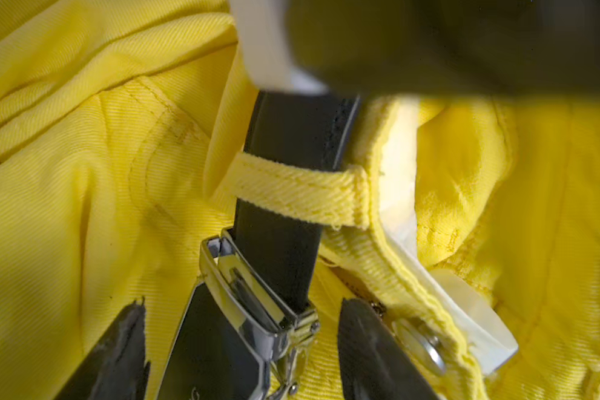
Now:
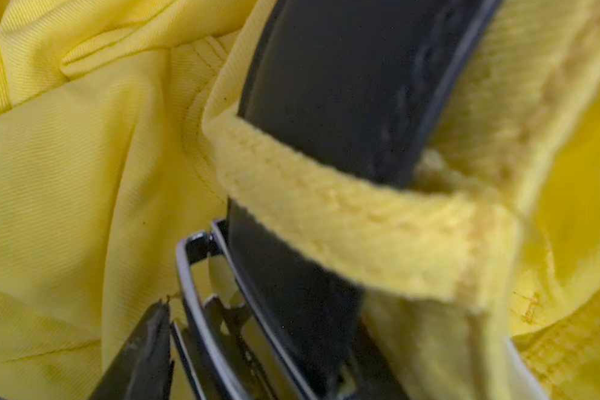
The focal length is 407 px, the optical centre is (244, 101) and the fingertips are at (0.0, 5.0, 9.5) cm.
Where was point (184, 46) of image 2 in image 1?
[114, 90]
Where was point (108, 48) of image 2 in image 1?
[25, 112]
